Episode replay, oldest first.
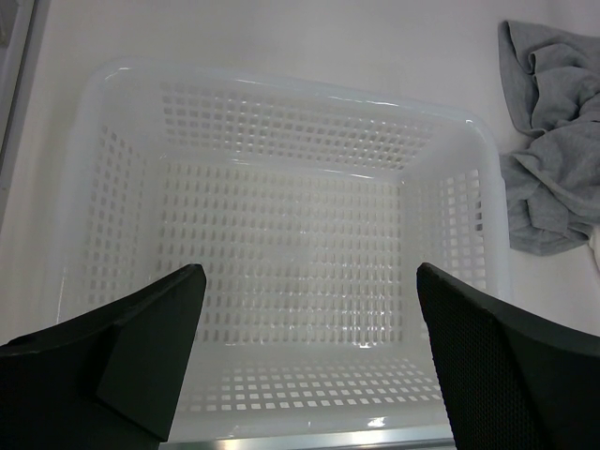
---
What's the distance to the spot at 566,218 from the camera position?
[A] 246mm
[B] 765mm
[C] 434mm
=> [C]
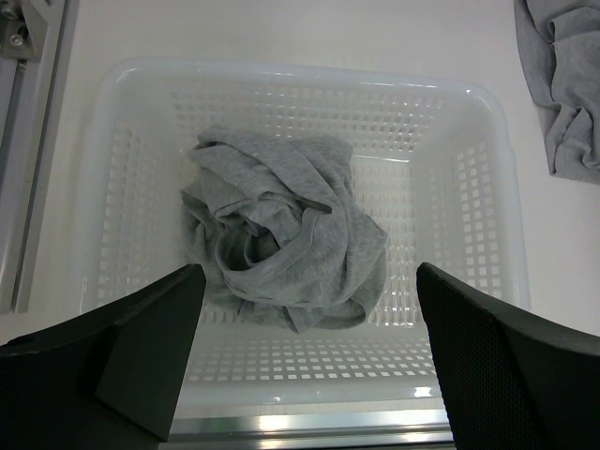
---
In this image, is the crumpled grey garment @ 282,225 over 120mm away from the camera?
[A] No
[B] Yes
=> [B]
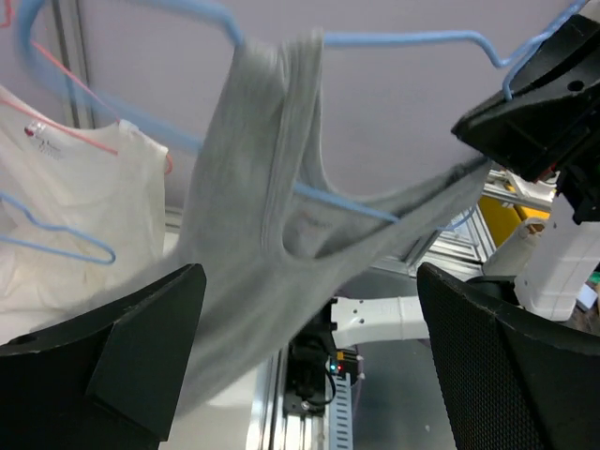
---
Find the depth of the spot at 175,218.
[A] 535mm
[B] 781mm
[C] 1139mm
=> [B]
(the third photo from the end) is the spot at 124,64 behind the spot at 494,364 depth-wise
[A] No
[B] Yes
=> [B]
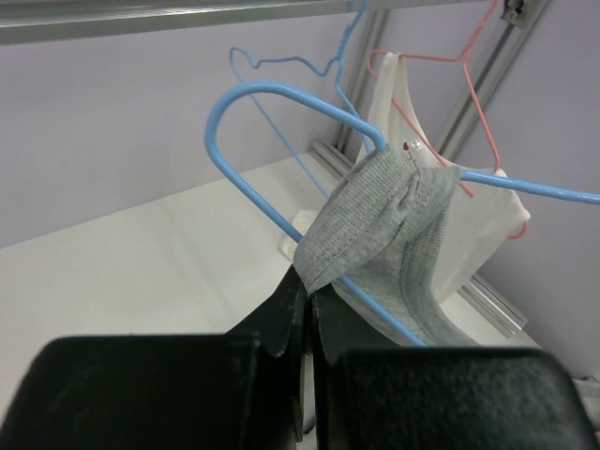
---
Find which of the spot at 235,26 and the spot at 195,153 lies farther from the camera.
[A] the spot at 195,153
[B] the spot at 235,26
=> [A]
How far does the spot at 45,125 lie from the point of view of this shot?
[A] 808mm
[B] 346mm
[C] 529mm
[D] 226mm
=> [C]
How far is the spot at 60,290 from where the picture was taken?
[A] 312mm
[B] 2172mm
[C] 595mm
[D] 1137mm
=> [C]
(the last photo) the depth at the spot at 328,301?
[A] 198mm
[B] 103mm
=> [B]
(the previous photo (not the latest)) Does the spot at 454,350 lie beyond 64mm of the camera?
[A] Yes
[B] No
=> [A]
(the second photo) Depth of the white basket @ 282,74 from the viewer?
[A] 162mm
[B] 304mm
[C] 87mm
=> [B]
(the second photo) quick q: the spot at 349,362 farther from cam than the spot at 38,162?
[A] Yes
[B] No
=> [B]
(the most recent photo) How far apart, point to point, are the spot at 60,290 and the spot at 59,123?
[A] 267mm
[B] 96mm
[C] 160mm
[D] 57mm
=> [A]
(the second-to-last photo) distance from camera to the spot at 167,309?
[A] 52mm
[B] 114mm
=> [B]
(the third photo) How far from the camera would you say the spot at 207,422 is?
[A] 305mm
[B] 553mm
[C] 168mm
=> [B]
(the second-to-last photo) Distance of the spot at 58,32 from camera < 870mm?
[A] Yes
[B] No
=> [A]
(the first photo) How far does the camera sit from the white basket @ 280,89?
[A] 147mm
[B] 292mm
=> [B]
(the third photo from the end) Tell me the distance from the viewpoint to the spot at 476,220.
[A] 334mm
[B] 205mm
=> [A]
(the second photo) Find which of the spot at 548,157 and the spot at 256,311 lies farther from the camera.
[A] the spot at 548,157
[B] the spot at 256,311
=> [A]
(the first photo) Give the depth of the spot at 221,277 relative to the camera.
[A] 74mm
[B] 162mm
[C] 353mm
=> [C]
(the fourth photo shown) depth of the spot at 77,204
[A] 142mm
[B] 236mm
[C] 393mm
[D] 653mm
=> [D]
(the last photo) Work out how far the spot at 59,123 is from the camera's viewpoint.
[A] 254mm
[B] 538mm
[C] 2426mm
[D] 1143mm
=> [B]
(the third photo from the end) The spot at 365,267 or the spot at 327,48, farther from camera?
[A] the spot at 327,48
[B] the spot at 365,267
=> [A]
